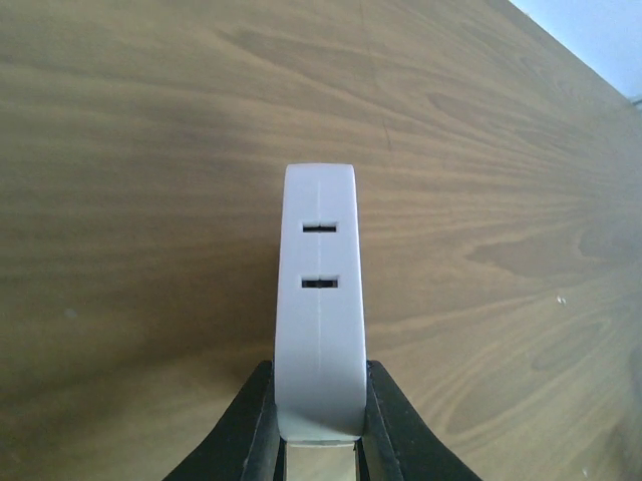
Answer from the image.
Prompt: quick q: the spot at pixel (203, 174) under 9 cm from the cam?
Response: No.

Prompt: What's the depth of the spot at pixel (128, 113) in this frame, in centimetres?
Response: Roughly 10.9 cm.

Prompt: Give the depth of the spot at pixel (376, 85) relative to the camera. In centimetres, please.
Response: Roughly 18.9 cm.

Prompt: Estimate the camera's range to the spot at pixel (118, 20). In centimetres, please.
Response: Roughly 11.2 cm.

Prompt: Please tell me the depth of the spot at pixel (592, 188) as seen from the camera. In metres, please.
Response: Roughly 0.406 m.

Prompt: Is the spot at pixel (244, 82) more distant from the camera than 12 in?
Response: No.

